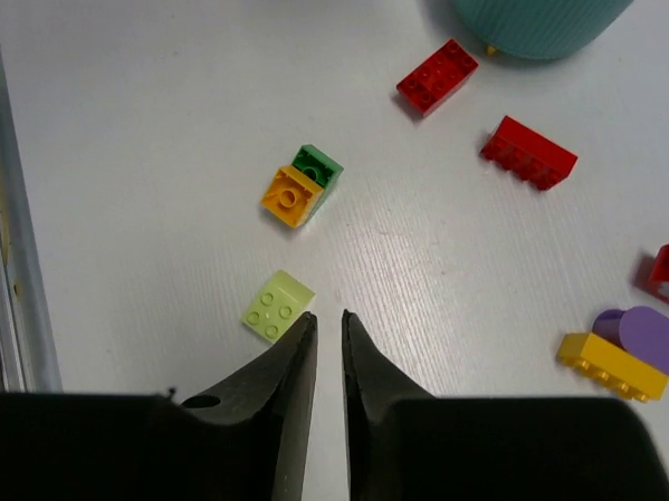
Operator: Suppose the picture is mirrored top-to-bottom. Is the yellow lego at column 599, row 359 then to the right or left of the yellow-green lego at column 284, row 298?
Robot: Right
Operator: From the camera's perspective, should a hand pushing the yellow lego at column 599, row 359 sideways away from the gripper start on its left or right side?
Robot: Left
